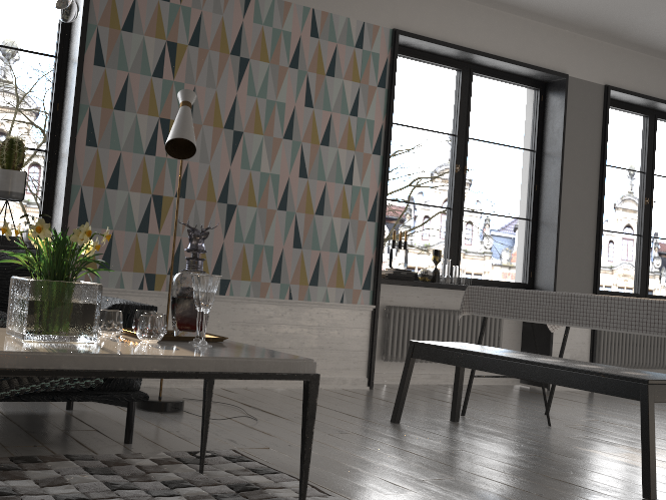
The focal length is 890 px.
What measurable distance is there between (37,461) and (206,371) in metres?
1.08

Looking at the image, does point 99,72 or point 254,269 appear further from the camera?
point 254,269

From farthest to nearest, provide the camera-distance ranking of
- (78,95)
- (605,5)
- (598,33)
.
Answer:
1. (598,33)
2. (605,5)
3. (78,95)

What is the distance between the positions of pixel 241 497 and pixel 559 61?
18.2ft

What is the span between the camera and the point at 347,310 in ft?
20.7

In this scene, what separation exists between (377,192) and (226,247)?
1.27m

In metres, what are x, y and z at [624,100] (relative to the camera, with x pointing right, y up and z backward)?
(2.64, 1.36, -8.12)

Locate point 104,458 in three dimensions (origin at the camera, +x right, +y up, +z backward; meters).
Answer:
(-0.85, -0.78, -3.31)

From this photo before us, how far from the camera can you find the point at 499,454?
13.9ft

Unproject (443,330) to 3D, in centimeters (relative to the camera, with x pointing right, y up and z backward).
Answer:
(86, -63, -707)

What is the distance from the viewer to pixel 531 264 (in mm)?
7560

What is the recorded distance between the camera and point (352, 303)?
633 centimetres

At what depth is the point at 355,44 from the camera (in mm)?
6309

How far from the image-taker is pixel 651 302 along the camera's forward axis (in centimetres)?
432

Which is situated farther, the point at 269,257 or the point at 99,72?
the point at 269,257

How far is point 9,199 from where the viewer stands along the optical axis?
502 centimetres

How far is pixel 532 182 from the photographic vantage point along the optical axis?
7587 millimetres

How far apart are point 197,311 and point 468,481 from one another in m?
1.39

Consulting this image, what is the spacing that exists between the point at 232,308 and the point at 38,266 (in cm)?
324

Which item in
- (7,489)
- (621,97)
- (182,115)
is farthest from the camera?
(621,97)

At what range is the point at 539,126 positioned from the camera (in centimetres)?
760

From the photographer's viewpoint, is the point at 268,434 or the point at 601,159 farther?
the point at 601,159

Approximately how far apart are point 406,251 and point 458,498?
3.54 metres
